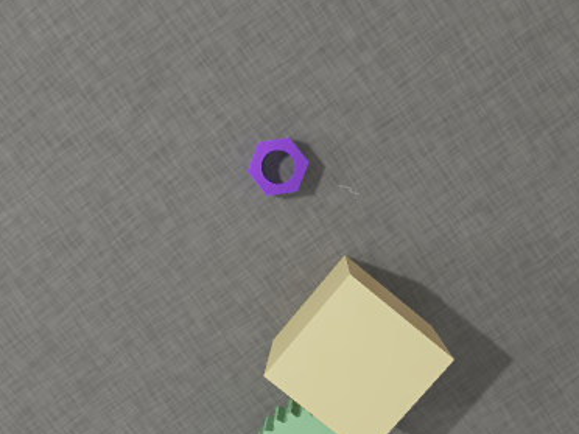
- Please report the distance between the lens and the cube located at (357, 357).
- 27.5 cm
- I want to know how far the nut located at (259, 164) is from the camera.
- 31.5 cm
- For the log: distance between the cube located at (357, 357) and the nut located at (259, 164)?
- 10.3 cm
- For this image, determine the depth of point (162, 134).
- 33.0 cm
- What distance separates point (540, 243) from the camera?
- 32.5 cm
